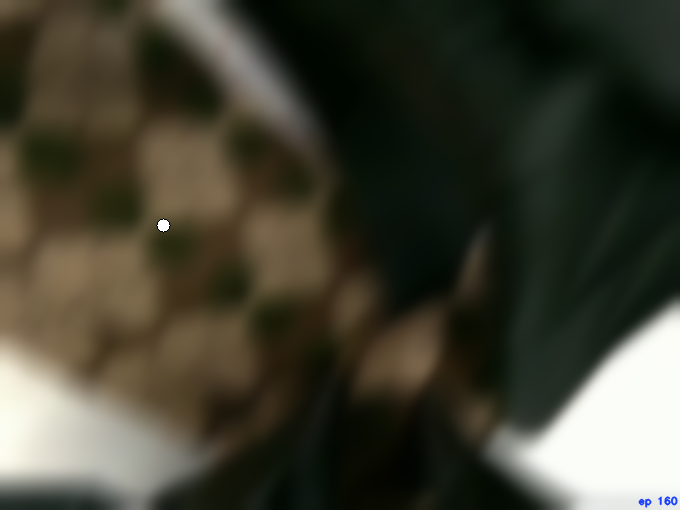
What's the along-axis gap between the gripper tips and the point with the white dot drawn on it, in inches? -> ~1.2 inches
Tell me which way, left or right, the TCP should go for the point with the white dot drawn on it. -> Left
